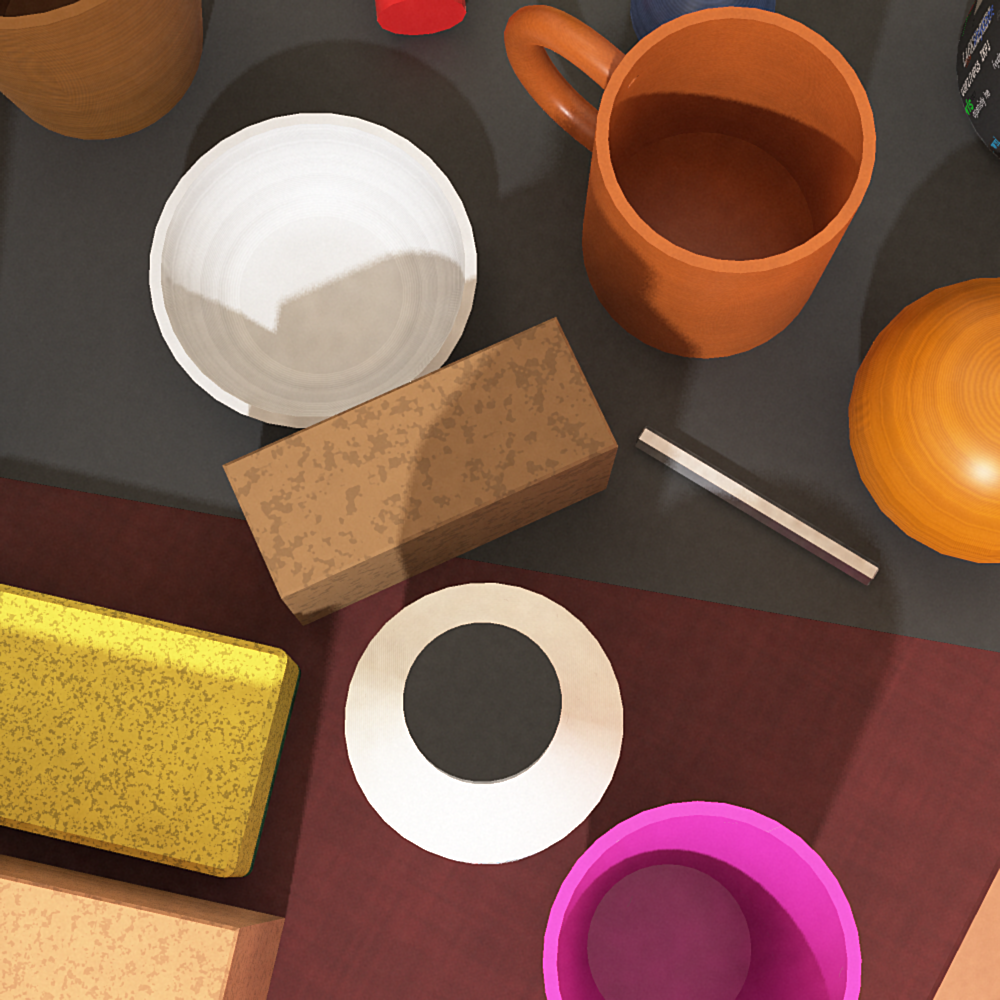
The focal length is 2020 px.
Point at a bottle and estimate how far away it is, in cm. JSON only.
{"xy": [484, 722], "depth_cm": 37.9}
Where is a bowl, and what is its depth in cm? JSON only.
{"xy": [311, 267], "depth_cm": 56.0}
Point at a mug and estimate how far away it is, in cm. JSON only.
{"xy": [706, 167], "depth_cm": 56.6}
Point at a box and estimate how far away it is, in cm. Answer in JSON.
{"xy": [425, 472], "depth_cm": 49.5}
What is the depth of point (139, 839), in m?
0.497
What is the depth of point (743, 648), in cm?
54.6
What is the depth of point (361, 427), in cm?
49.7
